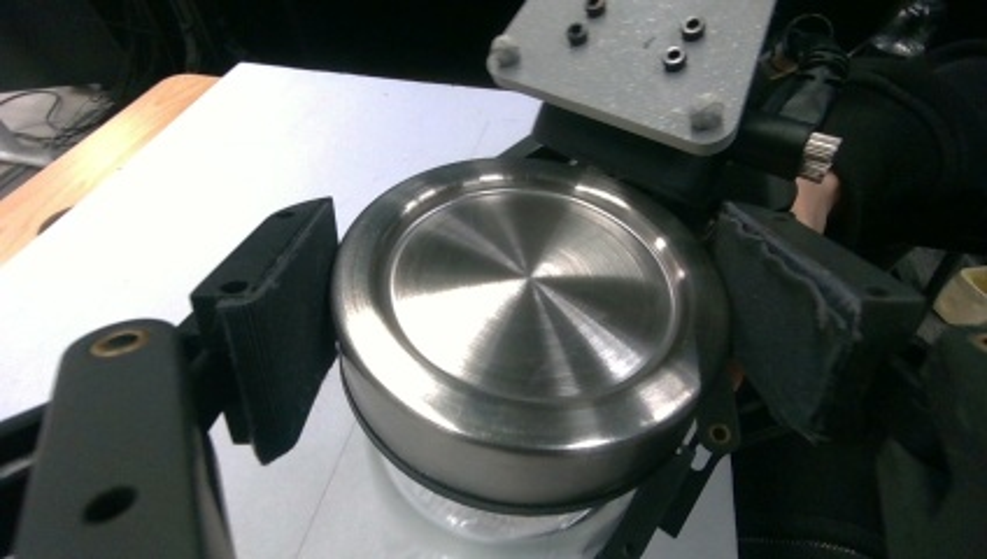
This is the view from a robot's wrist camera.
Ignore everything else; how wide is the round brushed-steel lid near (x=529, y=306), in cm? 7 cm
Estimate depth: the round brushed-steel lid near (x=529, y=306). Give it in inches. 3 in
